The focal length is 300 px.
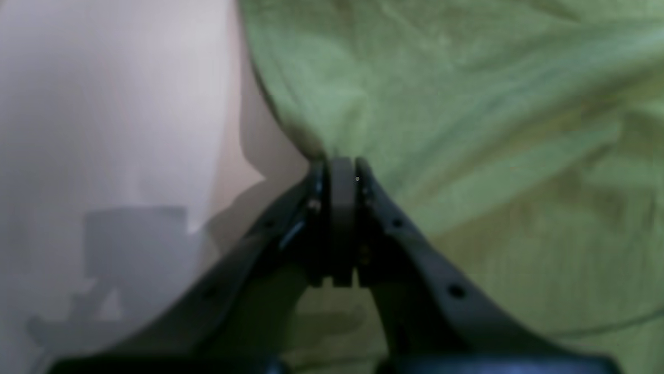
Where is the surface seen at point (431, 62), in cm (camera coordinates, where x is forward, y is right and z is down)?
(16.2, 5.3, -6.6)

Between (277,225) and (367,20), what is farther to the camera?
(367,20)

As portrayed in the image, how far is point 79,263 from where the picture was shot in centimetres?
16.8

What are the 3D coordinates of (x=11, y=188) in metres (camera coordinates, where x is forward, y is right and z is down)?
(0.164, -0.173, 0.001)

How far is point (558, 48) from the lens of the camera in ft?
0.540

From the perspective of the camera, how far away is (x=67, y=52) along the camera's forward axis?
16.1 cm

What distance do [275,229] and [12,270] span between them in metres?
0.185

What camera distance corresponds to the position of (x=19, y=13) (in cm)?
15.9

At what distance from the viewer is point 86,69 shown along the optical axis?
162mm

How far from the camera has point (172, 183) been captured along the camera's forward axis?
0.550ft

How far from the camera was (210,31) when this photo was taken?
0.536ft

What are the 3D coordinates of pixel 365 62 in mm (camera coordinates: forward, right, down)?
(160, 18, -65)

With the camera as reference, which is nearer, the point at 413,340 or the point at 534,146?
the point at 413,340

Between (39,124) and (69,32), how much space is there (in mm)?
51

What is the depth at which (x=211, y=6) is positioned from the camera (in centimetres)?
16.3

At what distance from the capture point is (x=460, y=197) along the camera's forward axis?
0.157 metres

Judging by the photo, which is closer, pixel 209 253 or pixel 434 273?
pixel 434 273

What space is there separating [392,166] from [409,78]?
0.049 meters

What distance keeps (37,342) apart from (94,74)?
154 mm

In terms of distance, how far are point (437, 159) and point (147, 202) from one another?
158 mm

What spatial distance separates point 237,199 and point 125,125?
0.071 metres
